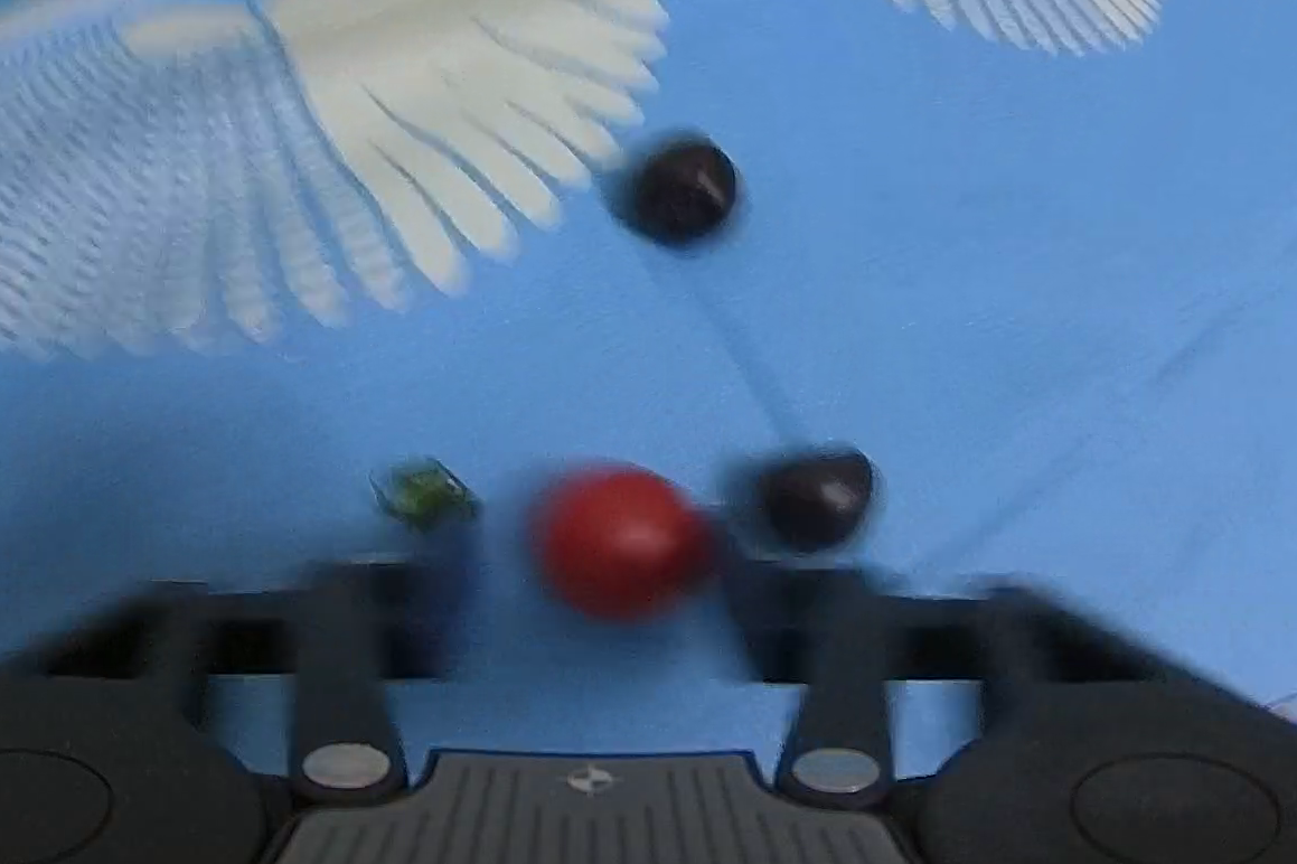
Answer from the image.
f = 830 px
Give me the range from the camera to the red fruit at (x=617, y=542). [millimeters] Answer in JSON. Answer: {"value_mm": 137}
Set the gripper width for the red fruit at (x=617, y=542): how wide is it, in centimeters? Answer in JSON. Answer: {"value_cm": 2.8}
